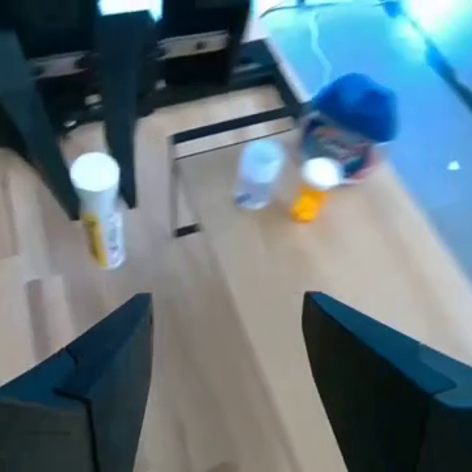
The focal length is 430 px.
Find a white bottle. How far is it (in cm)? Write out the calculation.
Position in the image: (262, 155)
Edge pixels: (238, 168), (276, 179)
Span in the image = √((276 - 238)² + (179 - 168)²) = 40 px
True span ≈ 3.3 cm
Distance from the camera = focal length × true span / span in the image = 430 × 3.3 / 40 = 35.5 cm
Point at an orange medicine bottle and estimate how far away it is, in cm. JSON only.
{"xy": [321, 172], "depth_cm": 32.8}
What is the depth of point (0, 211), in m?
0.54
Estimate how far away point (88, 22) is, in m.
0.19
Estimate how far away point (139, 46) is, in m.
0.19
